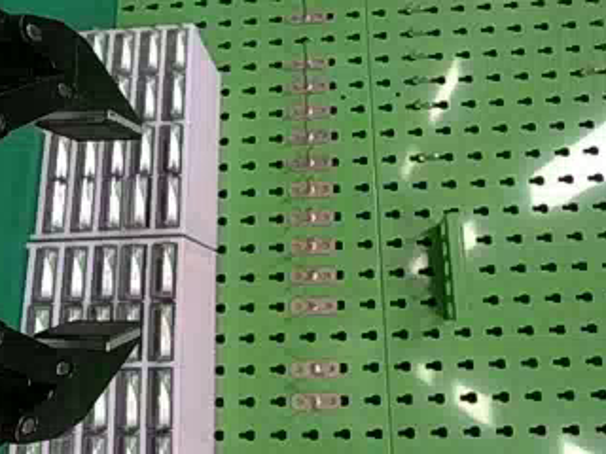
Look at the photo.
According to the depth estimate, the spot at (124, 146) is 0.593 m from the camera.
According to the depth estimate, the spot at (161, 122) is 0.599 m from the camera.
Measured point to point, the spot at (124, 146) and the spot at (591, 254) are 0.748 m apart.
